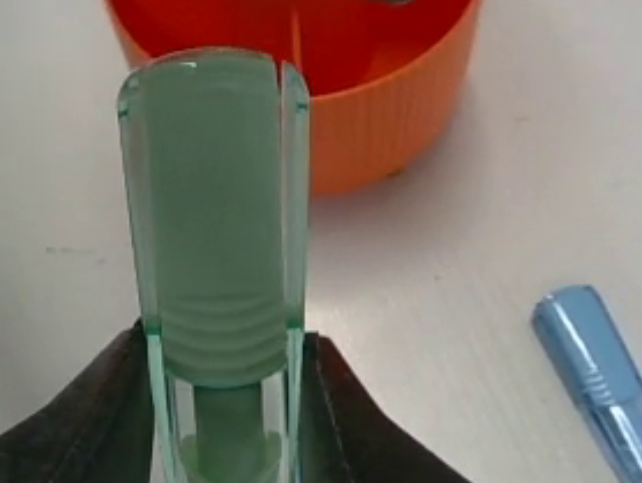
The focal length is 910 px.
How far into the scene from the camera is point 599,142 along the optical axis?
406 millimetres

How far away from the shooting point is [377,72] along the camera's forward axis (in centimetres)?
39.5

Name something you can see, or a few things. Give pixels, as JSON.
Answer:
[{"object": "cup", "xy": [315, 65]}]

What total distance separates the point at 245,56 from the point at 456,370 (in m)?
0.26

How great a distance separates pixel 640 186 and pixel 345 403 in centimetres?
31.9

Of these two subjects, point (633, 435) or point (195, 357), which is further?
point (633, 435)

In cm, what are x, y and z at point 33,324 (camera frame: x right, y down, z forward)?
(-12.3, 3.6, 38.0)

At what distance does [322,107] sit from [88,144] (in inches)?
5.93

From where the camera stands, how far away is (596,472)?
13.61 inches

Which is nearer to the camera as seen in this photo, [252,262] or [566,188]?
[252,262]

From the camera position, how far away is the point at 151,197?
0.13 metres

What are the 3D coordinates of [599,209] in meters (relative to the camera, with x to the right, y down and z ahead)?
(0.117, -0.014, 0.393)

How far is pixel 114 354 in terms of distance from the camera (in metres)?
0.13

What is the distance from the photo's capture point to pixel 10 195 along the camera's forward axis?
1.338ft

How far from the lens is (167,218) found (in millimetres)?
127

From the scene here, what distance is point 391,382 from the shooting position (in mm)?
363

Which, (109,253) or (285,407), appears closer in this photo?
(285,407)

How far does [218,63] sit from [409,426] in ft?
0.84
